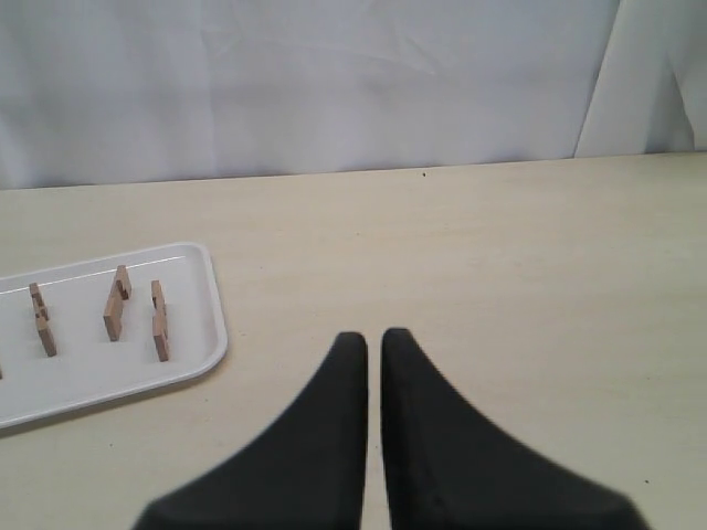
How far does point column 236, row 440 sit from the tray at pixel column 88, row 381?
A) 0.08 meters
B) 0.05 meters
C) 0.13 meters
D) 0.03 meters
C
Point column 616, row 32 nearer to the lens than the tray at pixel column 88, row 381?
A) No
B) Yes
A
Tell me the distance from the viewpoint to point column 541, row 165.
A) 0.18 meters
B) 0.36 meters
C) 0.74 meters
D) 0.09 meters
C
From where the camera is, is point column 169, row 218 the more distant one compared to point column 328, row 480?
A) No
B) Yes
B
Depth check: which is nearer the camera, point column 236, row 440 or point column 148, row 76?
A) point column 236, row 440
B) point column 148, row 76
A
What's the depth to point column 17, row 273?
A) 0.87 meters
B) 0.20 meters
C) 0.53 meters
D) 0.33 meters
C
Straight-line distance, point column 169, row 218 to point column 148, row 76?
A) 0.18 meters
B) 0.12 meters
A
